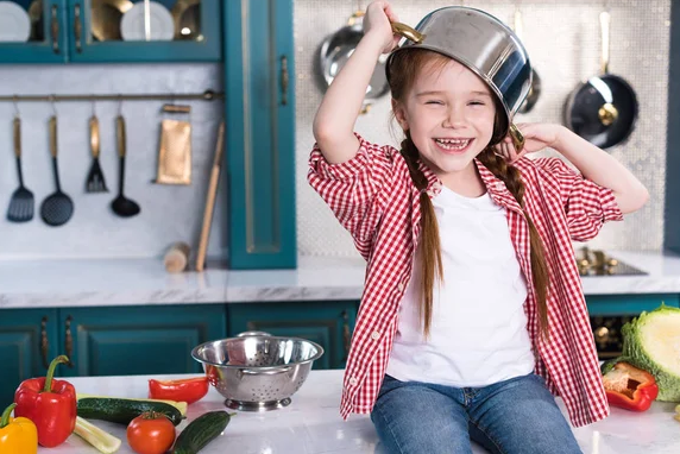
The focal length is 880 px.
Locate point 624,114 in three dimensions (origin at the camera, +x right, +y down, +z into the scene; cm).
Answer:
(107, -42, 329)

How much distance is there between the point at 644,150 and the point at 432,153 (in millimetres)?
2080

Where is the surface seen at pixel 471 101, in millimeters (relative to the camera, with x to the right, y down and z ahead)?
(229, -219, 1534)

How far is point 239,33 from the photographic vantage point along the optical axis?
2.90 meters

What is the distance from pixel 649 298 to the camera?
2.83 m

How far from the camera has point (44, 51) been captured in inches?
115

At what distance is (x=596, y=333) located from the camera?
2.79 metres

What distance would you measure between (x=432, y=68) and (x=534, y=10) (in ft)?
6.38

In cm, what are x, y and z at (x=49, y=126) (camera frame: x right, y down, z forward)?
(-107, -37, 325)

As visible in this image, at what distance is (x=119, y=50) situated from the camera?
296 centimetres

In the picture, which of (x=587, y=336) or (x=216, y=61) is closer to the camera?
(x=587, y=336)

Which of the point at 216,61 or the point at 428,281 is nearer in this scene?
the point at 428,281

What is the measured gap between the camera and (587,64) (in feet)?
10.9

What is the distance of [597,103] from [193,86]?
4.96 ft

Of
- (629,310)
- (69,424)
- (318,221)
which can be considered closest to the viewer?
(69,424)

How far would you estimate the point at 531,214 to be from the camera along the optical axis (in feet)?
5.45

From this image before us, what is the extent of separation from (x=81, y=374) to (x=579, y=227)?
69.2 inches

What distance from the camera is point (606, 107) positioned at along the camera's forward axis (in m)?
3.28

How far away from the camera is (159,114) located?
3290 millimetres

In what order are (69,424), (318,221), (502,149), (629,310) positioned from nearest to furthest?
1. (69,424)
2. (502,149)
3. (629,310)
4. (318,221)

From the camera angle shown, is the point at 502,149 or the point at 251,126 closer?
the point at 502,149

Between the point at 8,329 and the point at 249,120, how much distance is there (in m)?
1.01

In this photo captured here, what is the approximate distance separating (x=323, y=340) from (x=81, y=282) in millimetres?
811
